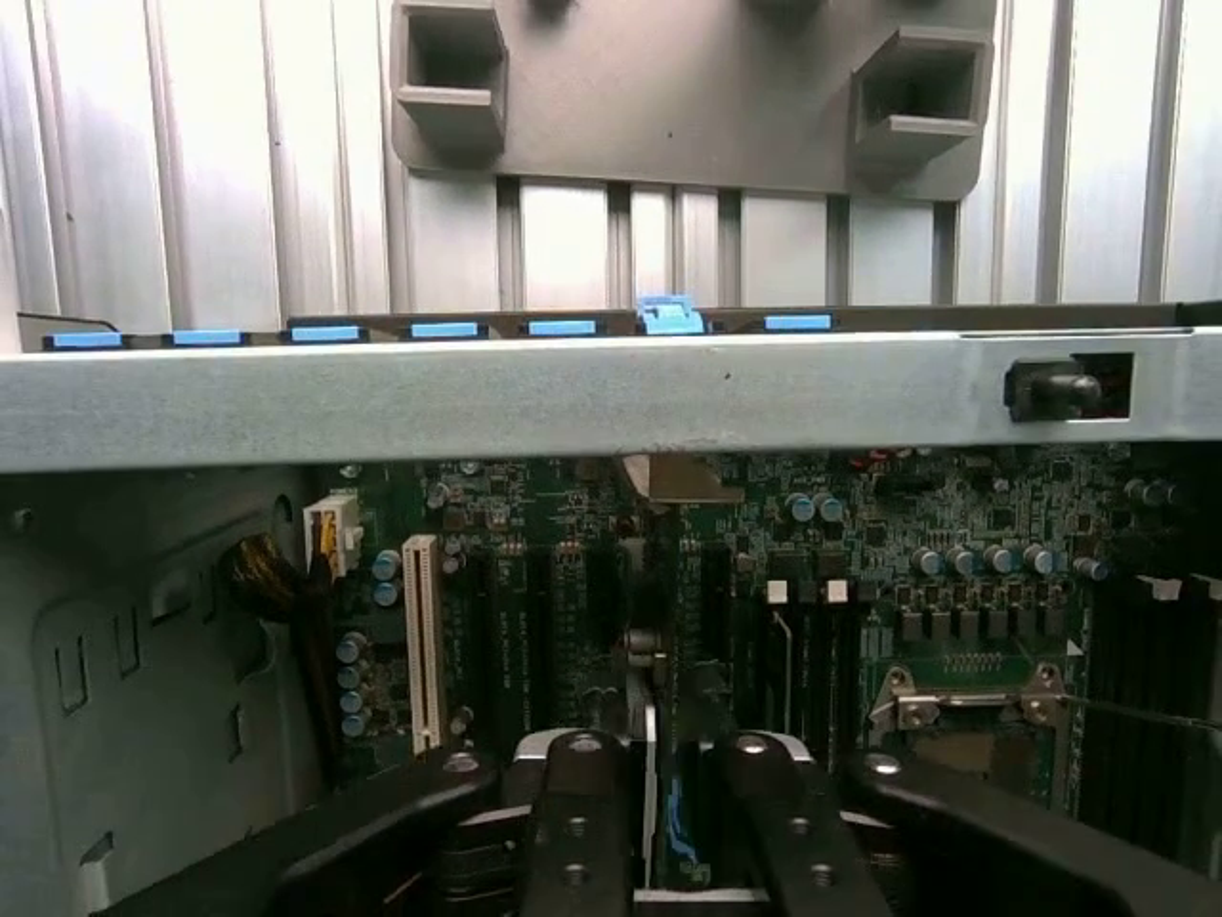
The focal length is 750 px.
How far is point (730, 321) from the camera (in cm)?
26.0
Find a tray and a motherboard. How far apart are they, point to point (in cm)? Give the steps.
Tray: pixel (686, 98), depth ≈ 26.2 cm
Motherboard: pixel (766, 572), depth ≈ 26.7 cm
Offset across the image ≈ 16.9 cm
Depth offset = 26.7 - 26.2 = 0.5 cm
Distance = √(offset across the image² + depth offset²) = √(16.9² + 0.5²) = 16.9 cm
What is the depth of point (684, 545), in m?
0.27
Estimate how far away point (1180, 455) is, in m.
0.27
